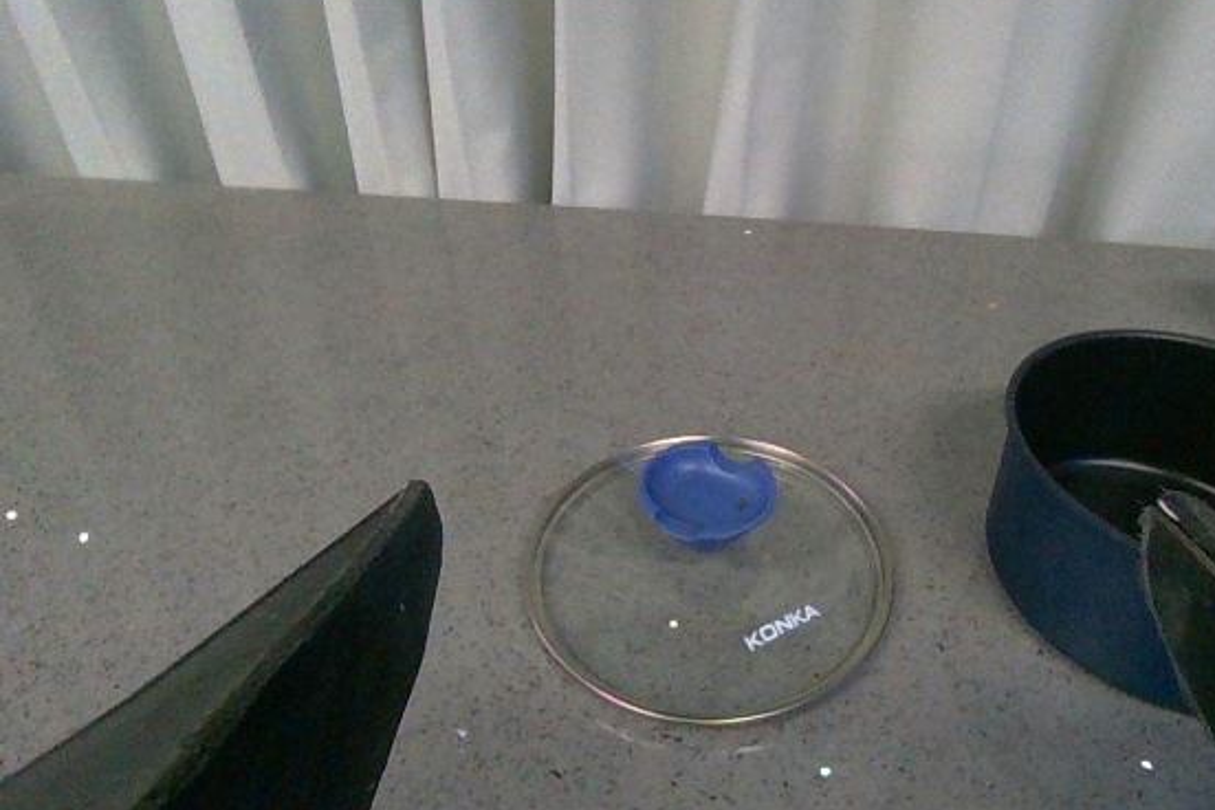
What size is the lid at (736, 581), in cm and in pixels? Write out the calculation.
Actual size ≈ 16.5 cm
Endpoints: (531, 581), (892, 581)
Apparent size = 892 - 531 = 361 px
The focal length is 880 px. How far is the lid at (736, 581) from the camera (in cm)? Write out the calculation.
Distance from the camera = focal length · actual size / apparent size = 880 · 16.5 / 361 = 40.2 cm
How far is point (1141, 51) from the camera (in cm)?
65.2
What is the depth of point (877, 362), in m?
0.561
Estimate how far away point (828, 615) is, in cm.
38.8
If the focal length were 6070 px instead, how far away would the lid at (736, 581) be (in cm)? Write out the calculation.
Distance from the camera = focal length · actual size / apparent size = 6070 · 16.5 / 361 = 277.4 cm
